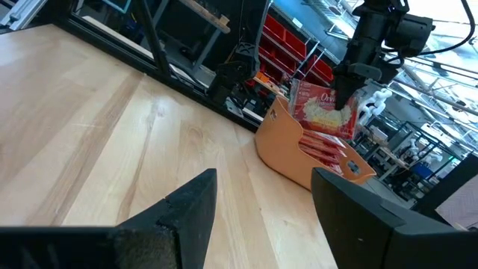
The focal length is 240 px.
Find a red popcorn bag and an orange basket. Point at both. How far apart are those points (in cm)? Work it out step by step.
Red popcorn bag: pixel (312, 110), depth ≈ 52.8 cm
Orange basket: pixel (279, 131), depth ≈ 49.2 cm
Offset in the image plane ≈ 9.1 cm
Depth offset = 52.8 - 49.2 = 3.6 cm
Total distance = sqrt(offset in the image plane^2 + depth offset^2) = sqrt(9.1^2 + 3.6^2) = 9.8 cm
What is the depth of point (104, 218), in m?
0.207
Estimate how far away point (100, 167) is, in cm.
25.0
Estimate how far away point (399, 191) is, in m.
4.655
